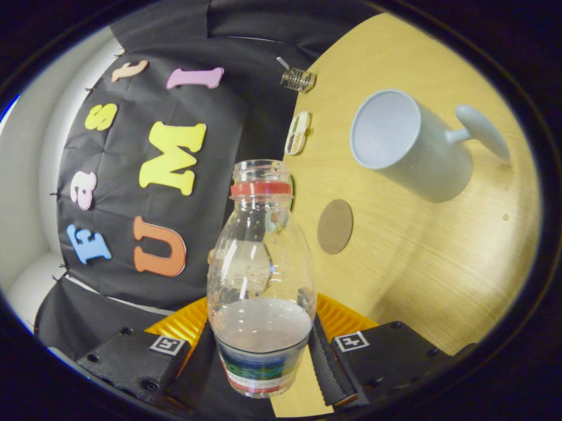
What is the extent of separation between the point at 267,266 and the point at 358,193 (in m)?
0.273

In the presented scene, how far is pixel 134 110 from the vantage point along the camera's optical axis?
61.1cm

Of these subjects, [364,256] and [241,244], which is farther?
[364,256]

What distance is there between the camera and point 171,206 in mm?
735

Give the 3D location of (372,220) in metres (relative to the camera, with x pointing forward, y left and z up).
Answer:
(0.262, -0.137, -0.015)

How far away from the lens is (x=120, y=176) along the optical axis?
0.665 meters

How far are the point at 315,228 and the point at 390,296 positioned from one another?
0.823ft

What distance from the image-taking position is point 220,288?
0.260ft

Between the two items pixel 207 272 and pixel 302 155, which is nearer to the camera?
pixel 302 155

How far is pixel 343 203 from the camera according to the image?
344 mm

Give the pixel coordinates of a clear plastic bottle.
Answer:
[260,275]

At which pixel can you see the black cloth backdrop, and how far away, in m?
(124, 175), 0.669 m

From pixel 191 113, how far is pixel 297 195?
2.069 ft

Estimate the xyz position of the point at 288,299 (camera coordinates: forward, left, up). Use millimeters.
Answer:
(79, -4, -46)

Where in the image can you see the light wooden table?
(435, 262)

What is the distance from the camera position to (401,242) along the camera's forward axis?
20.3cm

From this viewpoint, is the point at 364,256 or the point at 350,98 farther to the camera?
the point at 350,98

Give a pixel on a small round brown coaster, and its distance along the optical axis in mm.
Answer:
(335, 226), 351 mm

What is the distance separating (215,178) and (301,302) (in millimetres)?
748

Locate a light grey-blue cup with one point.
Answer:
(410, 147)

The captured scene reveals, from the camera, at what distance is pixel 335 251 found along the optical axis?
32.7 centimetres

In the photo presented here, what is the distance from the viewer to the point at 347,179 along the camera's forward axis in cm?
34.7
